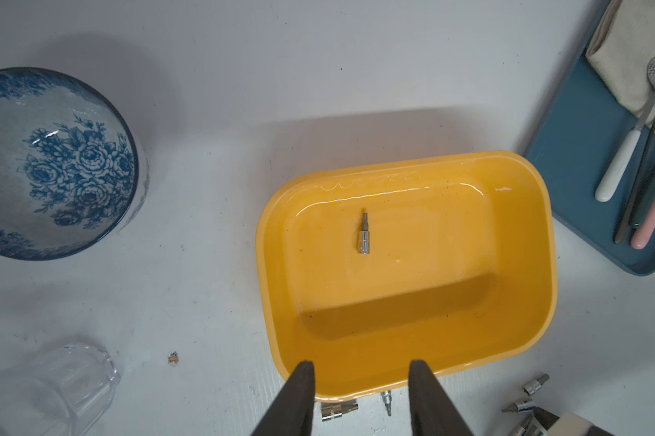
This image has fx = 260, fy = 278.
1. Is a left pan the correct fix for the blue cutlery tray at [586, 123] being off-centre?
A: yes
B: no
B
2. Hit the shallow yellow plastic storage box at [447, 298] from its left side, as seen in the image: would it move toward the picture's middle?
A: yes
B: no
B
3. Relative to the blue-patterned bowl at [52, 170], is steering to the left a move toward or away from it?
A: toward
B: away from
A
